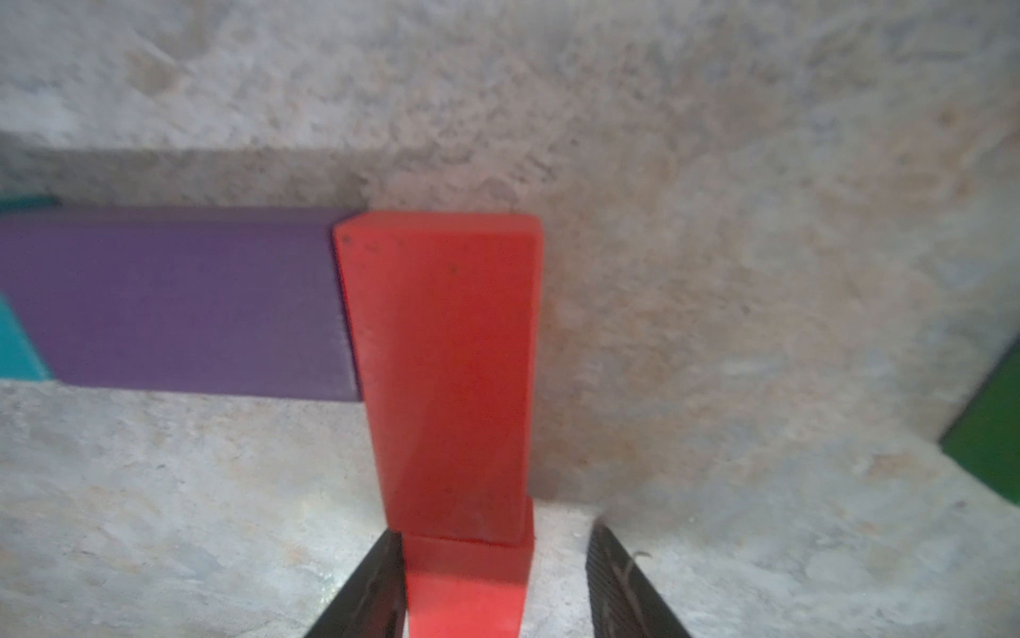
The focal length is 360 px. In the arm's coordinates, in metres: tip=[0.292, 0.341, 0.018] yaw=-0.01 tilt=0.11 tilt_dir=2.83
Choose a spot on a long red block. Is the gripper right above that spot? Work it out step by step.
Long red block: pixel (465, 577)
Going straight down, the gripper lands at: (498, 539)
Gap right in the picture ~ -0.007 m
Gap up in the picture ~ 0.002 m
Picture right, in the arm's axes = (cos(yaw), sin(yaw)) = (cos(-0.01), sin(-0.01)) = (1.000, -0.010)
Picture up, in the arm's axes = (-sin(yaw), cos(yaw)) = (0.010, 1.000)
Move = gap right * picture right + gap up * picture up = -0.007 * (1.000, -0.010) + 0.002 * (0.010, 1.000) = (-0.007, 0.002) m
Target = tip + move = (0.292, 0.341) + (-0.007, 0.002) = (0.285, 0.343) m
Length of the move = sqrt((-0.007)**2 + 0.002**2) = 0.007 m
Lined up (within 0.02 m)? 0.007 < 0.02, so yes
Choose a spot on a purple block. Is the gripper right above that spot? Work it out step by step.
Purple block: pixel (182, 300)
Going straight down, the gripper lands at: (498, 539)
Gap right in the picture ~ -0.051 m
Gap up in the picture ~ 0.066 m
Picture right, in the arm's axes = (cos(yaw), sin(yaw)) = (cos(-0.01), sin(-0.01)) = (1.000, -0.010)
Picture up, in the arm's axes = (-sin(yaw), cos(yaw)) = (0.010, 1.000)
Move = gap right * picture right + gap up * picture up = -0.051 * (1.000, -0.010) + 0.066 * (0.010, 1.000) = (-0.050, 0.067) m
Target = tip + move = (0.292, 0.341) + (-0.050, 0.067) = (0.242, 0.408) m
Length of the move = sqrt((-0.050)**2 + 0.067**2) = 0.084 m
Lined up (within 0.02 m)? 0.084 >= 0.02, so no
